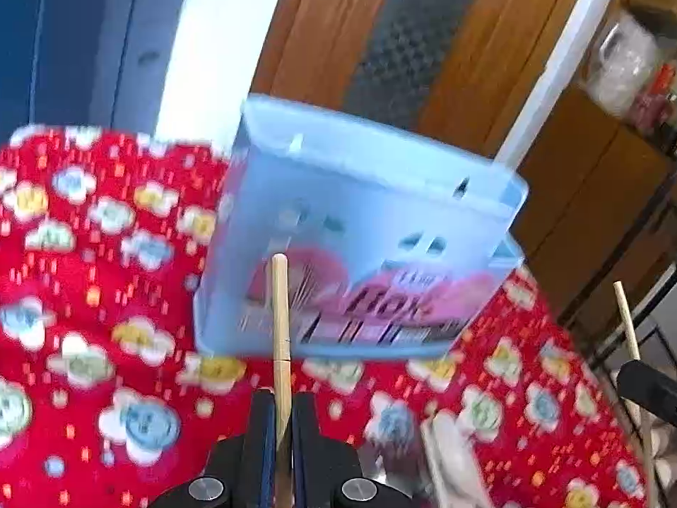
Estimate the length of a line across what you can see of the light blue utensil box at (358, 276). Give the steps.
Real size ≈ 14.5 cm
Endpoints: (338, 359), (395, 128)
Apparent size = √((395 − 338)² + (359 − 128)²) = 238 px
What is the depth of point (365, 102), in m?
1.325
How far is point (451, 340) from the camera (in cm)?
30.0
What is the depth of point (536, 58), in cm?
110.7
